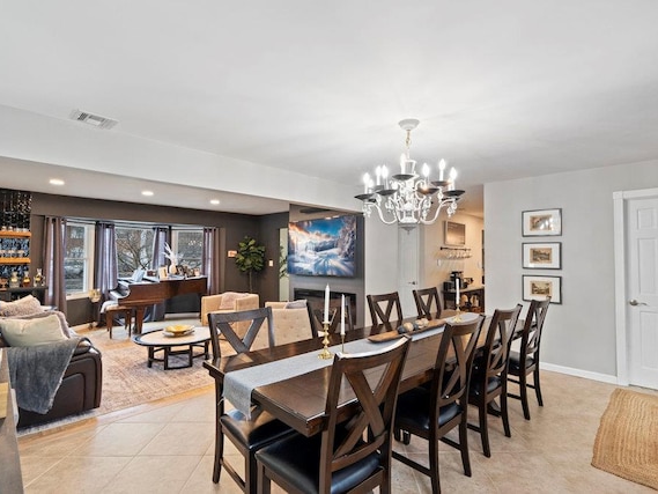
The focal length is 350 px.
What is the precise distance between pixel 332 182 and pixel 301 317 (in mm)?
1909

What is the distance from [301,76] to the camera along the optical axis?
2.06m

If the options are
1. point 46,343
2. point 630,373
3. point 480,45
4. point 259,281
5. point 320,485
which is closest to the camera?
point 320,485

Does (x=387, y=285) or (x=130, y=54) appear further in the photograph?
(x=387, y=285)

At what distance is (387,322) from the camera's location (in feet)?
11.2

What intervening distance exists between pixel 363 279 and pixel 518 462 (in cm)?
326

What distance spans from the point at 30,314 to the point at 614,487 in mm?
5863

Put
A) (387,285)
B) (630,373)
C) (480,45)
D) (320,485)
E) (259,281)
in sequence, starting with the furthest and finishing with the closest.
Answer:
(259,281)
(387,285)
(630,373)
(480,45)
(320,485)

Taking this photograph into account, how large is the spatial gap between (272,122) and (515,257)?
12.2 ft

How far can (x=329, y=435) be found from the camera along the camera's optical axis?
1421mm

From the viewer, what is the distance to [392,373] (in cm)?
158

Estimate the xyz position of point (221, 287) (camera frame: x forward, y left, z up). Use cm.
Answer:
(839, 253, -96)

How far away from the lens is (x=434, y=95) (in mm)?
2244

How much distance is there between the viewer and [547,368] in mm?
4332

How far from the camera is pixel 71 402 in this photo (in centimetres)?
314

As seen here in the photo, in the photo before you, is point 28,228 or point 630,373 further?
point 28,228

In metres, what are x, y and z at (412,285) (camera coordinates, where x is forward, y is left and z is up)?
(6.60, -1.60, -0.73)

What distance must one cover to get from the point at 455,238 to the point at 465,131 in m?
4.78

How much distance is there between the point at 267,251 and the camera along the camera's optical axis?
28.3 feet

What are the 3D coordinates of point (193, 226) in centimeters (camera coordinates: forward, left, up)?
(810, 306, 47)

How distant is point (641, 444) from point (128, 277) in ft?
29.1

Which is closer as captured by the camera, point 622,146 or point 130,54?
point 130,54

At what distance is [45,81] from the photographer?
2.21 m
